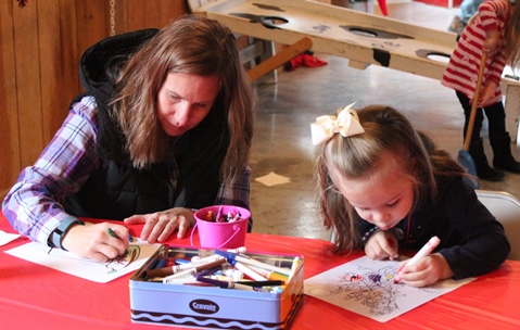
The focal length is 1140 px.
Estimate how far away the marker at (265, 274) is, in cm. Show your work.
Edges: (247, 266), (288, 277)
Real size across the line of sight ≈ 6.0 cm
Apparent size = √((288 - 247)² + (277 - 266)²) = 42 px
Depth = focal length × real size / apparent size = 1140 × 6.0 / 42 = 162.9 cm
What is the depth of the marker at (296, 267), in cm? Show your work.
Edges: (296, 256), (289, 280)
Real size across the line of sight ≈ 3.5 cm
Apparent size = √((296 - 289)² + (280 - 256)²) = 25 px
Depth = focal length × real size / apparent size = 1140 × 3.5 / 25 = 159.6 cm
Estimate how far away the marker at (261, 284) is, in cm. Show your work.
Edges: (232, 282), (284, 281)
Real size across the line of sight ≈ 6.9 cm
Apparent size = √((284 - 232)² + (282 - 281)²) = 52 px
Depth = focal length × real size / apparent size = 1140 × 6.9 / 52 = 151.3 cm
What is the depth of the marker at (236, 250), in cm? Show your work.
Edges: (227, 250), (245, 247)
Real size across the line of sight ≈ 2.8 cm
Apparent size = √((245 - 227)² + (250 - 247)²) = 18 px
Depth = focal length × real size / apparent size = 1140 × 2.8 / 18 = 177.3 cm
